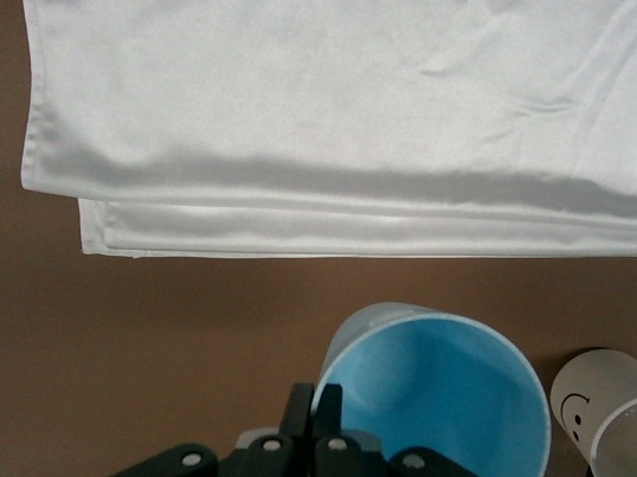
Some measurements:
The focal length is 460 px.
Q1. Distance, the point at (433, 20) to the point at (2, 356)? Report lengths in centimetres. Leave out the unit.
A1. 47.4

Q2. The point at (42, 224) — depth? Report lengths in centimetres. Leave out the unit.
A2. 40.5

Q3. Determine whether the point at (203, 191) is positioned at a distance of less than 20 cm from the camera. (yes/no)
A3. no

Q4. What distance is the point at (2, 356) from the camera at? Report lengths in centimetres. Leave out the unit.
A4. 43.2

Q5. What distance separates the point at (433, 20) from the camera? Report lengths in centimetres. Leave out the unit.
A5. 34.5

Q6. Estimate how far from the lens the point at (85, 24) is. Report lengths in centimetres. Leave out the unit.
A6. 36.7

